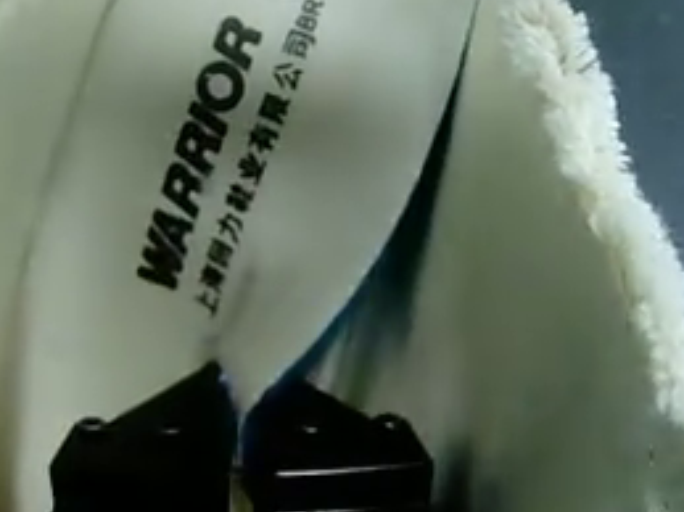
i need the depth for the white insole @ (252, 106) 9.2 centimeters
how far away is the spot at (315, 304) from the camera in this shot 9.8 centimeters
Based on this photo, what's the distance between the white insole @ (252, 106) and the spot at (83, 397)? 6.5 centimeters
